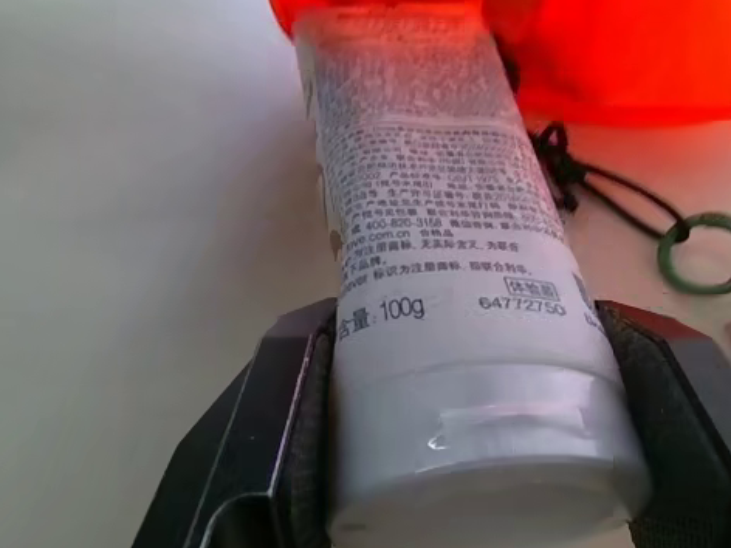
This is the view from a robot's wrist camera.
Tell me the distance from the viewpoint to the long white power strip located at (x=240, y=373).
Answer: Not in frame
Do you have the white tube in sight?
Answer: Yes
